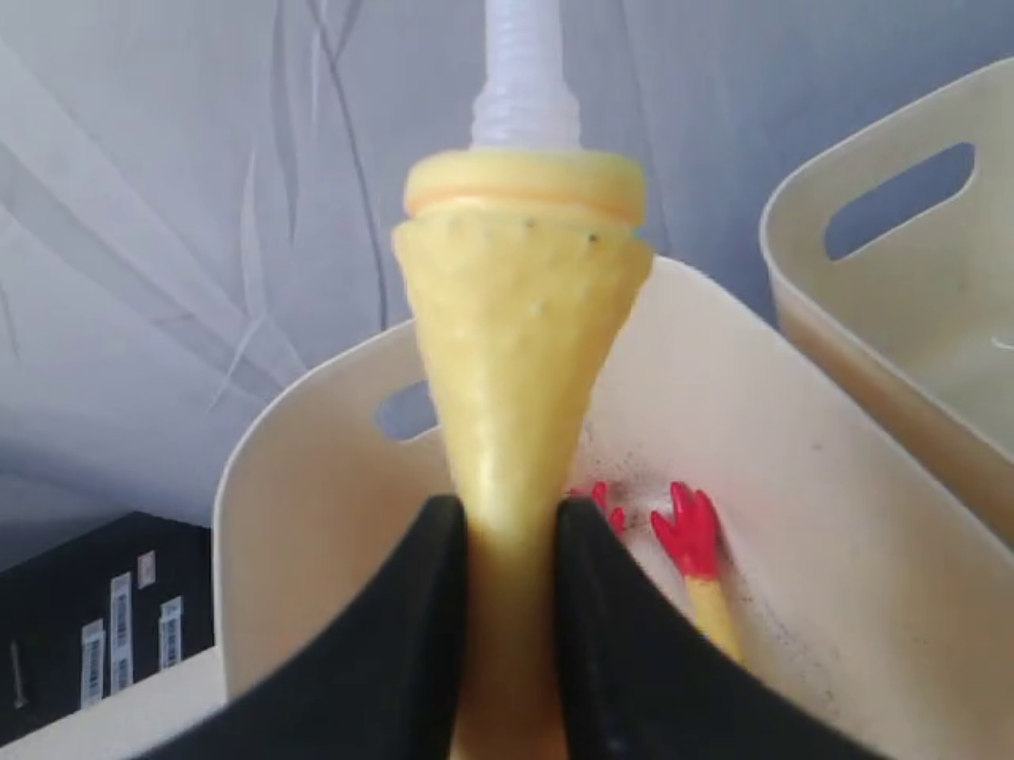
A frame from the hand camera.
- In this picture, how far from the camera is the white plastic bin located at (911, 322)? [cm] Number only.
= 36.4
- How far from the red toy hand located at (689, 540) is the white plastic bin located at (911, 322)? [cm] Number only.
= 14.6
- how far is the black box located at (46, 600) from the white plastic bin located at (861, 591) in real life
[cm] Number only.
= 71.8
